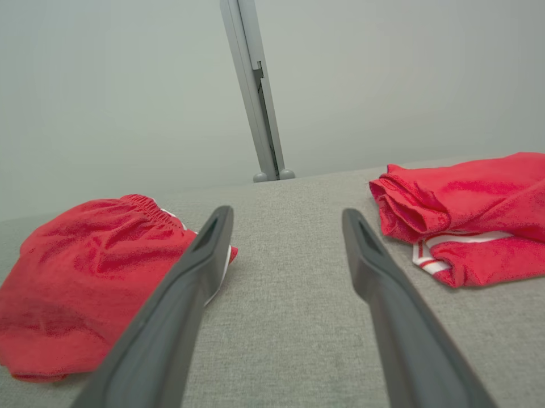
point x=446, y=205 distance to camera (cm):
20
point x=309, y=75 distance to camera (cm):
57
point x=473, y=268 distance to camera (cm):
19
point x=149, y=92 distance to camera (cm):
63
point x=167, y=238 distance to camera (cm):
21
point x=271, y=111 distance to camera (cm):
63
